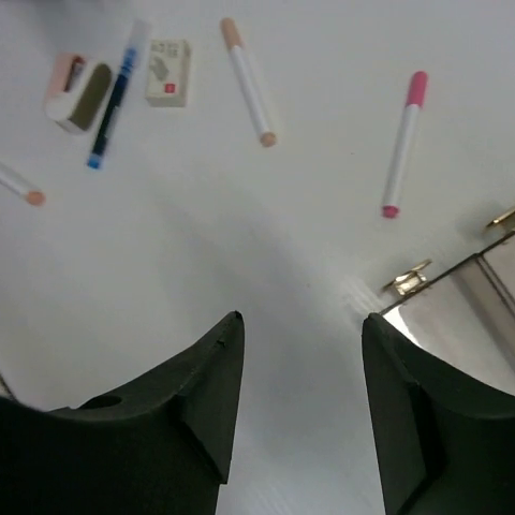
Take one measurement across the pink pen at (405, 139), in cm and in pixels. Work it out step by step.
Actual size ~ 12.5 cm
Endpoints: (388, 217), (421, 71)
Size in pixels = sqrt((421 - 388)**2 + (217 - 71)**2) = 150 px
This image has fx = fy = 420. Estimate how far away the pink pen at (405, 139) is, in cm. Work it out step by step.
Distance from the camera = focal length * actual size / size in pixels = 420 * 12.5 / 150 = 35.0 cm
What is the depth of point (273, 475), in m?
0.308
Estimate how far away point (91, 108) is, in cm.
36.1
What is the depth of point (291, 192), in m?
0.341
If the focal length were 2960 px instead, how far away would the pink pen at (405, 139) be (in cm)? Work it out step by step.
Distance from the camera = focal length * actual size / size in pixels = 2960 * 12.5 / 150 = 246.7 cm
